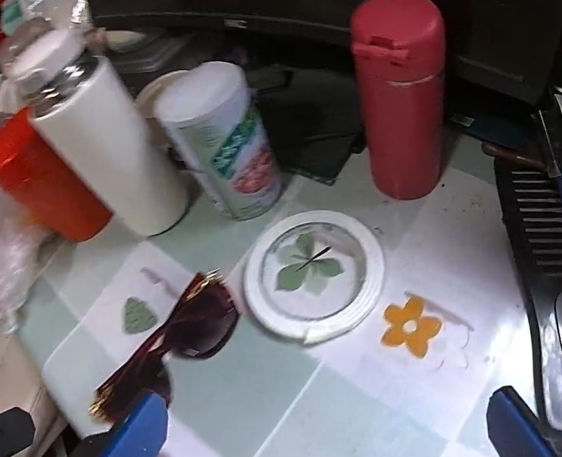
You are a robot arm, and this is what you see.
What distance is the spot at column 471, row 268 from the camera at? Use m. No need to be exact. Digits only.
0.27

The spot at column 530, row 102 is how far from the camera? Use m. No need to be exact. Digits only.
0.22

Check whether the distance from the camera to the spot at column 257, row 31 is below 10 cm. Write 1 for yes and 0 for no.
0

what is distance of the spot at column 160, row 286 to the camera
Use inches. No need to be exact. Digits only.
13

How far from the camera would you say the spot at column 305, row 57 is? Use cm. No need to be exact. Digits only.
43

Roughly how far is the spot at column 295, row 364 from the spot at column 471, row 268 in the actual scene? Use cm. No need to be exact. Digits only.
15

